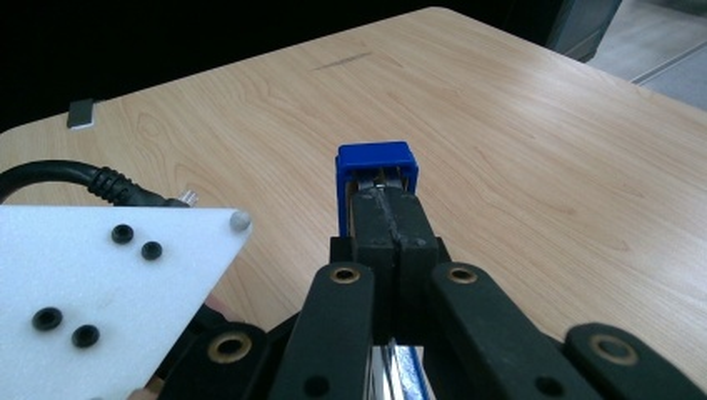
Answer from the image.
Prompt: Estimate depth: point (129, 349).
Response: 7.1 centimetres

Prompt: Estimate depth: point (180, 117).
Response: 35.6 centimetres

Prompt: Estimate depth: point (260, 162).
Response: 31.1 centimetres

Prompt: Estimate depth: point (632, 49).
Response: 189.7 centimetres

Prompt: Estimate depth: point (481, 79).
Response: 41.5 centimetres

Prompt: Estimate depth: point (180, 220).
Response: 9.0 centimetres

